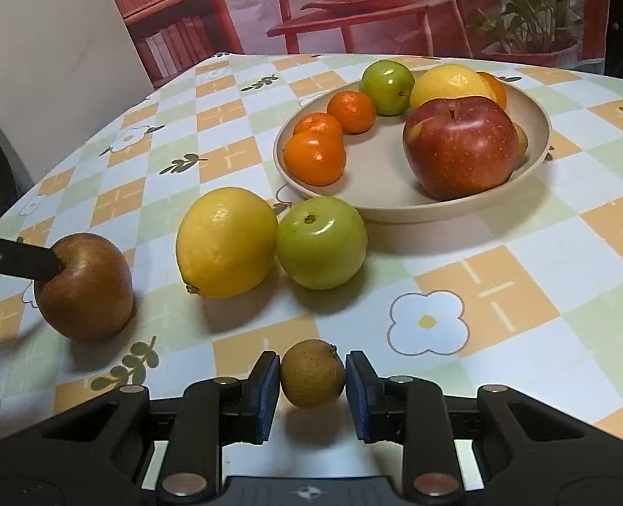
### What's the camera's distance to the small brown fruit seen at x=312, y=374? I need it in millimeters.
about 130 mm

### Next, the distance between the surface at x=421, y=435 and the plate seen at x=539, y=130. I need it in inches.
about 10.1 in

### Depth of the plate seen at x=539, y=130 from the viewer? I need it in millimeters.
about 255 mm

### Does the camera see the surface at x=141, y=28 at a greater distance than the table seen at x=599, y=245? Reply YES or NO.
YES

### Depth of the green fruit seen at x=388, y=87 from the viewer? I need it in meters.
about 0.318 m

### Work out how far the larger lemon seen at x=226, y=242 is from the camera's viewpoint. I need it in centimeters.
about 20.9 cm

